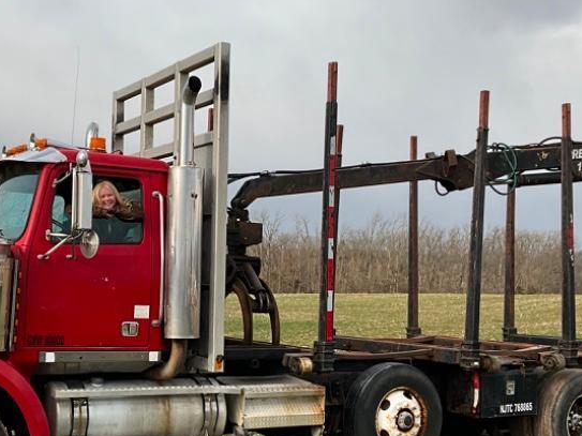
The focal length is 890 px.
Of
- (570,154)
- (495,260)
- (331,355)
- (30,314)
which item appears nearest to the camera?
(30,314)

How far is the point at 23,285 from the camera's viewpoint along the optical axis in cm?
688

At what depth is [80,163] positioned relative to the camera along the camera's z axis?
667cm

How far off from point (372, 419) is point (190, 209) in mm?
2550

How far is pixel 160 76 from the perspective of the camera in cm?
855

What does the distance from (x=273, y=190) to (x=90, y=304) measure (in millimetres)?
3669

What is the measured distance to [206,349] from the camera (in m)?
7.67

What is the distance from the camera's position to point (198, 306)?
7.54 meters

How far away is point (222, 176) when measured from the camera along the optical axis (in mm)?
7687

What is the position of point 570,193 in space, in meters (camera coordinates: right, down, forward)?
(3.04, -0.26, 9.98)

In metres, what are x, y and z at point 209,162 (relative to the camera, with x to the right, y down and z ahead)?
(-0.73, -0.49, 7.93)

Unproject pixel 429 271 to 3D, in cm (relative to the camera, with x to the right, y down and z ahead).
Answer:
(941, 369, 6166)

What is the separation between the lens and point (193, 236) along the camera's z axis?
296 inches

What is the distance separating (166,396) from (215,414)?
1.56 ft

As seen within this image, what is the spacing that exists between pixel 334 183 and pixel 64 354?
3.02 metres

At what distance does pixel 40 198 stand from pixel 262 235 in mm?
2496

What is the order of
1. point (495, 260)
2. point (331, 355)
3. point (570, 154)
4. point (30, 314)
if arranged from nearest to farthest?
point (30, 314) → point (331, 355) → point (570, 154) → point (495, 260)

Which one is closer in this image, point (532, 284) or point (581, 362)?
point (581, 362)

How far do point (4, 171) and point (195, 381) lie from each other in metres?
2.43

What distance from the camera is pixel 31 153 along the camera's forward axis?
23.7 ft

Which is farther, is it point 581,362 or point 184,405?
point 581,362

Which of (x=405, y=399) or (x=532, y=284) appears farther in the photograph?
(x=532, y=284)

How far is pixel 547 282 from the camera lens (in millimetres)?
60632
